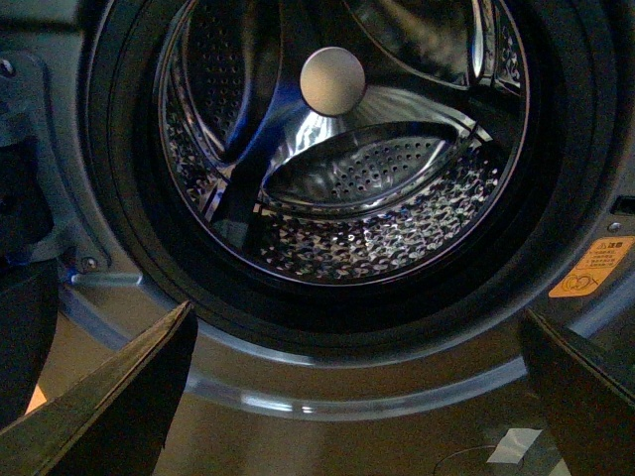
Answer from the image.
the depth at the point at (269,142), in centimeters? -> Maybe 70 centimeters.
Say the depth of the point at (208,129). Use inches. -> About 27 inches from the camera.
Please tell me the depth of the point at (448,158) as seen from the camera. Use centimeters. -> Depth: 72 centimeters.
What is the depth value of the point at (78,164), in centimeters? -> The camera is 26 centimeters from the point at (78,164).
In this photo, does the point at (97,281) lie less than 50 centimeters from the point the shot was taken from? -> Yes
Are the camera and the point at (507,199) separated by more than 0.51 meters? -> No
